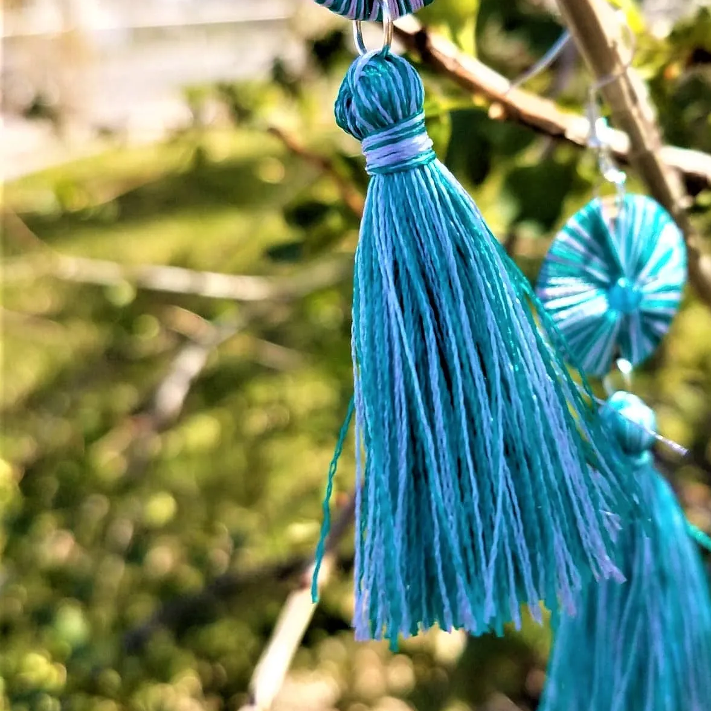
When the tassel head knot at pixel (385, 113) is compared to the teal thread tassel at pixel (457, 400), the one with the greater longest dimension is the teal thread tassel.
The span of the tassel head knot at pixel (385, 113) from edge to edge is 1.0 cm.
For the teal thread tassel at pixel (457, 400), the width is 2.5 cm.
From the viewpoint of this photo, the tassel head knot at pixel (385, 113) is 15.1 cm away.
